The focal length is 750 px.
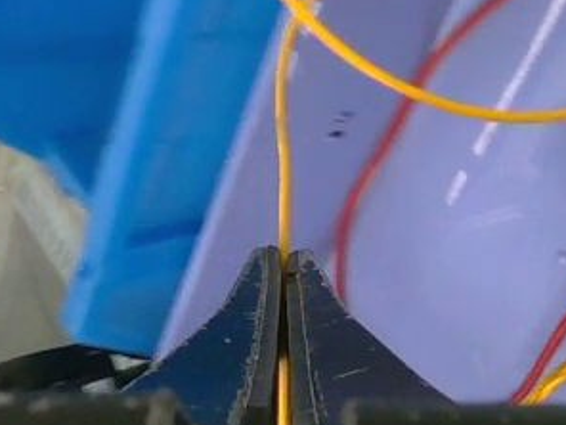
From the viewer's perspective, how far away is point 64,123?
377 mm

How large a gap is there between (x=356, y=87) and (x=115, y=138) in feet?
0.267

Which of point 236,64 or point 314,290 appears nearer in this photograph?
point 314,290

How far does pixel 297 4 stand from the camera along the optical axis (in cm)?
20.3

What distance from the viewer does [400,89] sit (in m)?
0.256

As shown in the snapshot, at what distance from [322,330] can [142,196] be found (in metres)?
0.146

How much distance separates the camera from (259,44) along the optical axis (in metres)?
0.226

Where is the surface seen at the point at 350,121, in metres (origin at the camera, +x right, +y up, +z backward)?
(0.024, 0.032, -0.259)

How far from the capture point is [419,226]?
27.8cm

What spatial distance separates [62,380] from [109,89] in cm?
15.8

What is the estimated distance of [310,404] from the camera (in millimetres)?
76

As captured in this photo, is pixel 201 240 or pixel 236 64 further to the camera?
pixel 201 240

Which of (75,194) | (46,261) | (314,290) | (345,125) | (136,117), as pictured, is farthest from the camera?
(46,261)

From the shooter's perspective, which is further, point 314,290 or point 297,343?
point 314,290

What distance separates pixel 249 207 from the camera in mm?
256

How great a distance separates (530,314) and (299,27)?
0.123 meters

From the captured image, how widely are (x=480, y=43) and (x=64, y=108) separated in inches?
8.42

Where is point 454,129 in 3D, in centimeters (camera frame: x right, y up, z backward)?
(6.0, 2.9, -26.0)

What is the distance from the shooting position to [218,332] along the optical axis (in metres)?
0.100

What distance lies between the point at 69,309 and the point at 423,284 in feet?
0.420

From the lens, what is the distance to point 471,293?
266mm

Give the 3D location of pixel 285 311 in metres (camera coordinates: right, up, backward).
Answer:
(0.000, -0.014, -0.110)

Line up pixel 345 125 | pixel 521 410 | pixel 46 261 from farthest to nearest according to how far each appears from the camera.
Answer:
pixel 46 261
pixel 345 125
pixel 521 410
